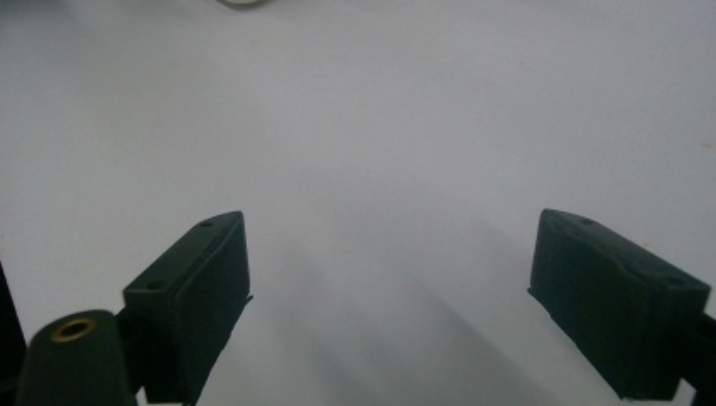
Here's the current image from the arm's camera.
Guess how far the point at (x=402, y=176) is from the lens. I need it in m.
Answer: approx. 0.163 m
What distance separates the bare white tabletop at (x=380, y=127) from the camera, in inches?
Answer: approx. 7.2 in
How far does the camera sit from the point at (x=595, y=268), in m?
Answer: approx. 0.074 m
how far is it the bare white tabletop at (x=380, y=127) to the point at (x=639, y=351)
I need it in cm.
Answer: approx. 13.9 cm
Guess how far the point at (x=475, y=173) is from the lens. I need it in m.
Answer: approx. 0.160 m
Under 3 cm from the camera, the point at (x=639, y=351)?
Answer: no
